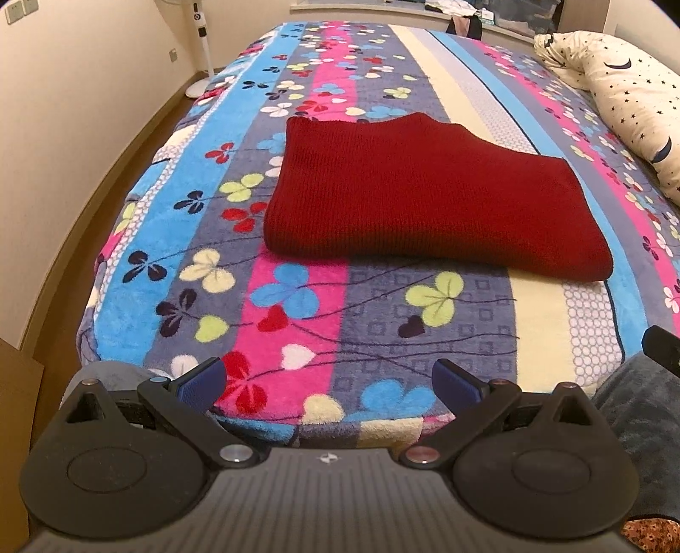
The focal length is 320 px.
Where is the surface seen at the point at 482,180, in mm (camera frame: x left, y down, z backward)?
(-221, -152, -407)

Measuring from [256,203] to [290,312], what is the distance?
7.00 inches

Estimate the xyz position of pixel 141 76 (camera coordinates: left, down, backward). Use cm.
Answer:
(102.5, -113.2, -120.8)

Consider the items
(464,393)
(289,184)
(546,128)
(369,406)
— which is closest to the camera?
(464,393)

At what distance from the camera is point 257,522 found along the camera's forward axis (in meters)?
0.04

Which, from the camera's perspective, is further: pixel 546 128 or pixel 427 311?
pixel 546 128

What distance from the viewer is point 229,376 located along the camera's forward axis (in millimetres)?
301

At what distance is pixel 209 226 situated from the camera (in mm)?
399

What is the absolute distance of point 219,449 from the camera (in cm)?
6.0

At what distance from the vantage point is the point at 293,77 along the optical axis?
2.304 ft

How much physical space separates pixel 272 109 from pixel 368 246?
1.439 feet

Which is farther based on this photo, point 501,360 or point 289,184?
point 289,184

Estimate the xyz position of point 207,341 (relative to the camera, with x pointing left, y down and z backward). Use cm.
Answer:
(13.2, 6.0, -31.9)

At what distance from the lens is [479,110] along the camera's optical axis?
0.63m

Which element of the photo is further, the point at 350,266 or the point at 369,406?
the point at 350,266

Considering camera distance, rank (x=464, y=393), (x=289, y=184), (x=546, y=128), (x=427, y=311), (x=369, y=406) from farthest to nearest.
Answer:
1. (x=546, y=128)
2. (x=289, y=184)
3. (x=427, y=311)
4. (x=369, y=406)
5. (x=464, y=393)

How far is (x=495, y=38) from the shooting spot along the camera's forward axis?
1412 mm

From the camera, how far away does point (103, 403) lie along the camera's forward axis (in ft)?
0.22

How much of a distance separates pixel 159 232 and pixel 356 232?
0.27 metres

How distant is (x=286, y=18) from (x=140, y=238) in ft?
6.47

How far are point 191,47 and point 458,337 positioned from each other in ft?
7.57

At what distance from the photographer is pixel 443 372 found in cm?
12.6

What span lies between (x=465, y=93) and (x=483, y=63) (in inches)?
18.61
